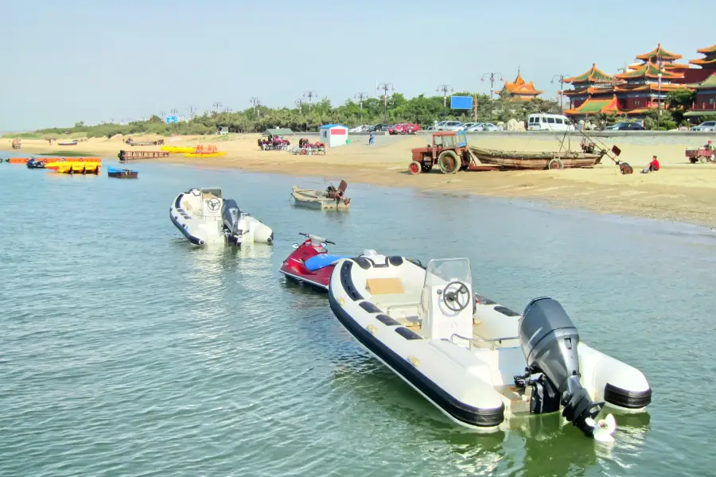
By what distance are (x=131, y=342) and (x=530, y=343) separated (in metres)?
7.03

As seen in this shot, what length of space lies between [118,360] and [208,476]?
4246 millimetres

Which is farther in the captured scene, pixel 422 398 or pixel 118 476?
pixel 422 398

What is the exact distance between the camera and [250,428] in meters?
9.30

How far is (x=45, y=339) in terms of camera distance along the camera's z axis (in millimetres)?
12883

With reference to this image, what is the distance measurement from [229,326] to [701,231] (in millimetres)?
15475

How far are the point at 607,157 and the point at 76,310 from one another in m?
33.2

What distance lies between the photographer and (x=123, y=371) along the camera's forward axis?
37.1ft

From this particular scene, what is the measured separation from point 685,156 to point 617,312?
27031 millimetres

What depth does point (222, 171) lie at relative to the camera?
54.3 metres

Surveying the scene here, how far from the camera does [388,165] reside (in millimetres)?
48188

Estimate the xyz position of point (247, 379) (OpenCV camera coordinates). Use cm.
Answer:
(-163, 207, 1091)

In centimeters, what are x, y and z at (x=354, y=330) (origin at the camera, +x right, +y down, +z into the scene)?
(-5, 138, 1117)

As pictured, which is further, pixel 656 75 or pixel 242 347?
pixel 656 75

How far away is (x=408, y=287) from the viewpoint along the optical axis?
42.5 feet

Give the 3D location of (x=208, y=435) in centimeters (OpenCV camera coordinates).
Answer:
(-183, 242, 914)

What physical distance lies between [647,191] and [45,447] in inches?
1030

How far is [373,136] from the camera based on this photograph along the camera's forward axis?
62.2m

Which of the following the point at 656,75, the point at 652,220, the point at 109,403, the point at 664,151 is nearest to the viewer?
the point at 109,403

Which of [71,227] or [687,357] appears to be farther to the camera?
[71,227]

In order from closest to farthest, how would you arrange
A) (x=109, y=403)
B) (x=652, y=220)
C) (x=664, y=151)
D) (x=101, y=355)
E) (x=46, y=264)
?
(x=109, y=403) < (x=101, y=355) < (x=46, y=264) < (x=652, y=220) < (x=664, y=151)

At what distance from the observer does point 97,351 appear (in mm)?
12195

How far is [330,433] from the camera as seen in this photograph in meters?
9.25
